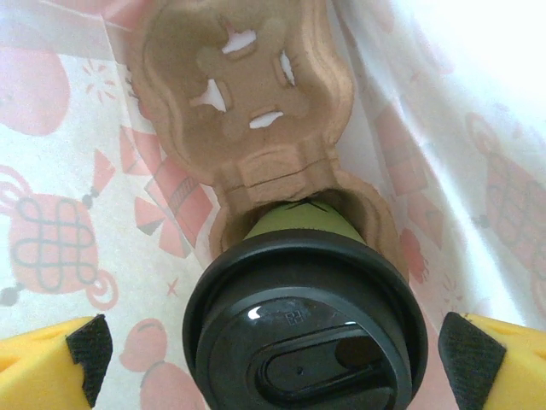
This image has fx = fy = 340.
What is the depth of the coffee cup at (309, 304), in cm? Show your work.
Real size ≈ 7.8 cm
Edge pixels: (189, 304), (417, 305)
Size in pixels = sqrt((417 - 189)^2 + (305 - 304)^2) = 228 px
Distance from the camera = focal length * real size / size in pixels = 340 * 7.8 / 228 = 11.6 cm
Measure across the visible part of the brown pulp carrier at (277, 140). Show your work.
Real size ≈ 9.4 cm
Edge pixels: (182, 167), (348, 120)
Size in pixels = sqrt((348 - 182)^2 + (167 - 120)^2) = 173 px
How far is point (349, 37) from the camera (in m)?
0.196
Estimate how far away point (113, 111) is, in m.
0.153
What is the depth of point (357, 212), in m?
0.187
